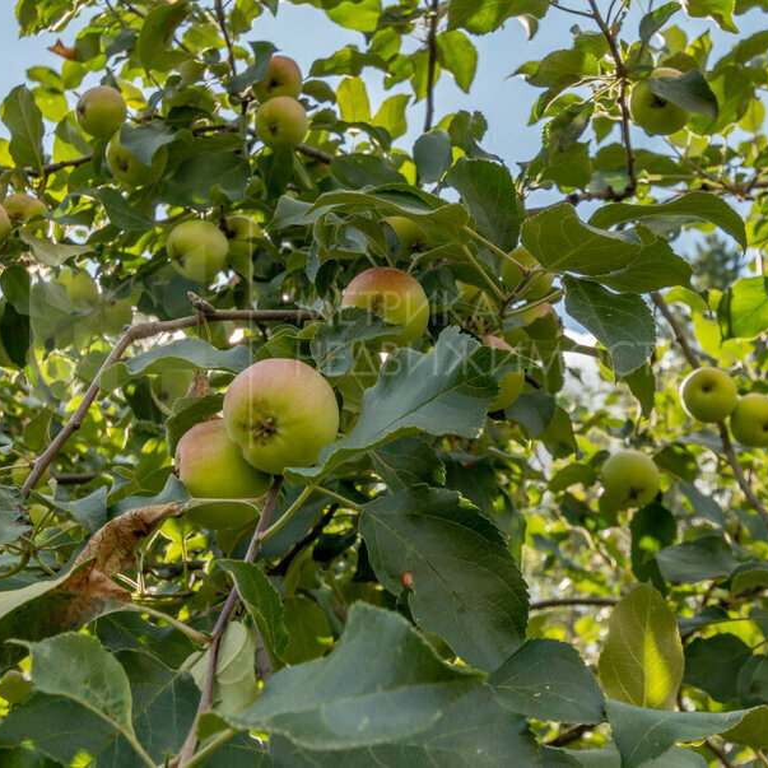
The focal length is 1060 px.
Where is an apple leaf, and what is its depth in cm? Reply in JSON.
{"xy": [359, 689], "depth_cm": 35.2}
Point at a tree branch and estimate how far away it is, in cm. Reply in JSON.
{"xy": [226, 623], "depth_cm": 50.0}
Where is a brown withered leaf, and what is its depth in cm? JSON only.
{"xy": [116, 549], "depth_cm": 50.5}
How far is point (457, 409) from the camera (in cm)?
49.3
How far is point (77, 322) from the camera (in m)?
1.02
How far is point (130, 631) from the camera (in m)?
0.54
